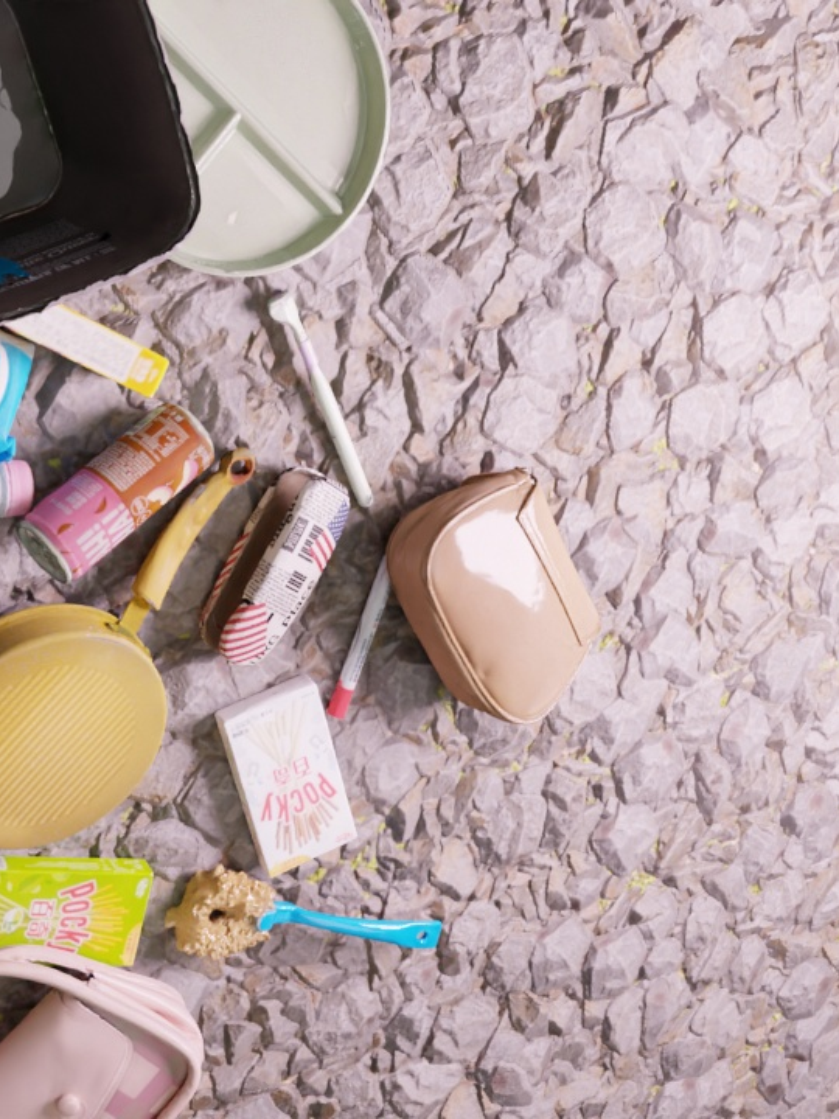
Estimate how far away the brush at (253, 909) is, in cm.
121.7
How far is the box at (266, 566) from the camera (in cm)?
109.9
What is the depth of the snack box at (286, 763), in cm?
118.3
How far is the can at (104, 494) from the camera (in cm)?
101.9
